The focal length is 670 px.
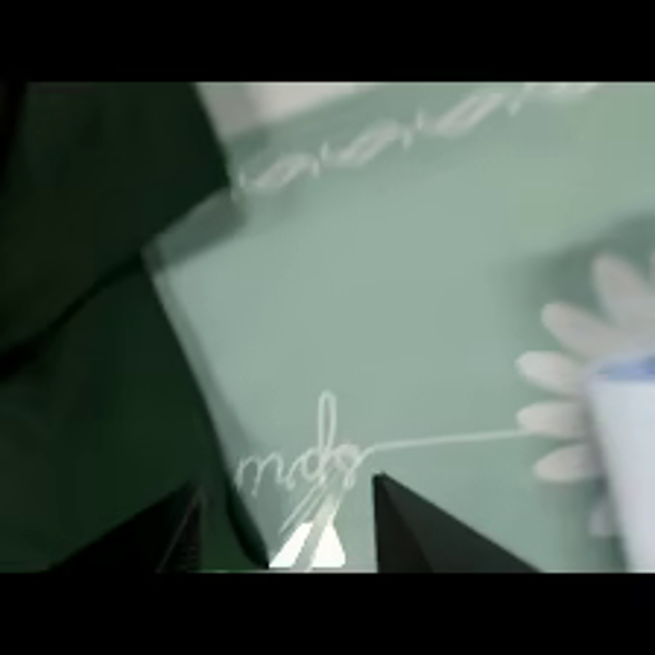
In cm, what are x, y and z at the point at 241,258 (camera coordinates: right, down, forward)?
(-1.9, -4.5, 28.8)

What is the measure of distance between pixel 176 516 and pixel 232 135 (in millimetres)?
170

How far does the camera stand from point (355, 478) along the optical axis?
0.305 metres

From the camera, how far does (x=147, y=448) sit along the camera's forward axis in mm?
349

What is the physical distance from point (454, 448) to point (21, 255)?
228 mm

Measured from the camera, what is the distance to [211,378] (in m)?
0.317

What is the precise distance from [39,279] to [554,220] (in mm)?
240

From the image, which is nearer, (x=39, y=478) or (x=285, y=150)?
(x=285, y=150)

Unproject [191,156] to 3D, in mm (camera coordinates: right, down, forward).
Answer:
(-39, -87, 279)

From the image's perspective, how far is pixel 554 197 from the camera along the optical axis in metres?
0.232

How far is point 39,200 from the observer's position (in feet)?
1.049

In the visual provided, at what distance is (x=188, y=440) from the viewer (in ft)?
1.104

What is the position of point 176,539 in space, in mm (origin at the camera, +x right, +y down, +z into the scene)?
(-25, 41, 158)

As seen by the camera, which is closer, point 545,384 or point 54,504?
point 545,384

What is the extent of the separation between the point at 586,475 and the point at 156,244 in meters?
0.205

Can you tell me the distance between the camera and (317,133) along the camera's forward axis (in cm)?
25.7

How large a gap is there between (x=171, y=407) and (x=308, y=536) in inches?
3.65

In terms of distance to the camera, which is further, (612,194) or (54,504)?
(54,504)

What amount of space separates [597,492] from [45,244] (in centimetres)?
27.0

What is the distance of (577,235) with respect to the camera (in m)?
0.233

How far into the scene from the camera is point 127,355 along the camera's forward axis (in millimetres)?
332
